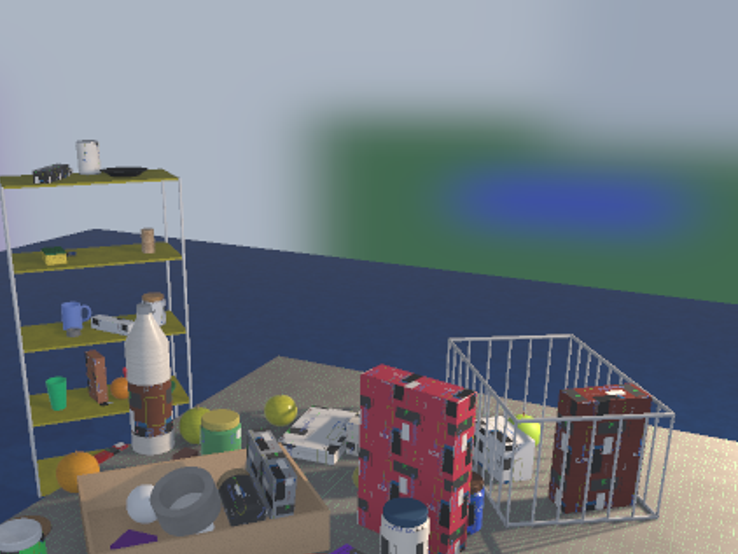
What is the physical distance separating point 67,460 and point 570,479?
3.001ft

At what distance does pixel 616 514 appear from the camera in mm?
1421

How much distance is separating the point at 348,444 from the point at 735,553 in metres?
0.715

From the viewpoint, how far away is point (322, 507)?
127.0 cm

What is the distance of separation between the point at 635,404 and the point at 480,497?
0.322 meters

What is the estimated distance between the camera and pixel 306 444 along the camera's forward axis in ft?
5.189

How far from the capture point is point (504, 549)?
4.261 feet

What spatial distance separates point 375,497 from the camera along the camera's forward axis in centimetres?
131.8

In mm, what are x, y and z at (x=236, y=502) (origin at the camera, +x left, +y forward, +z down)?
(217, 1260, 373)

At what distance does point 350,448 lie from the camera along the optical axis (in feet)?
5.267

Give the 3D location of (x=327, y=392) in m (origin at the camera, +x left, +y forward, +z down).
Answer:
(0.102, 1.928, 0.288)

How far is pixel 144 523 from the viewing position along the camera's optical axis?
1.313m

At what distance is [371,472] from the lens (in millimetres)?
1312

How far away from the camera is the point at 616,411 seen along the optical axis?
4.556 feet

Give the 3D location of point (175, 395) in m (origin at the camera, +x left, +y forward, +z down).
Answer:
(0.705, 2.804, 0.437)
